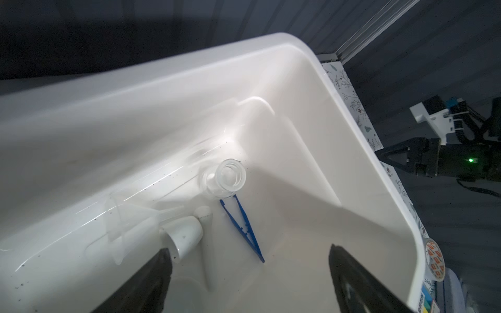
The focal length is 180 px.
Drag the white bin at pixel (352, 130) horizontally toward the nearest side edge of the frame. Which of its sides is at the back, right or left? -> left
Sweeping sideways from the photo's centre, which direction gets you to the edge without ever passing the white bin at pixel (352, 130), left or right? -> left
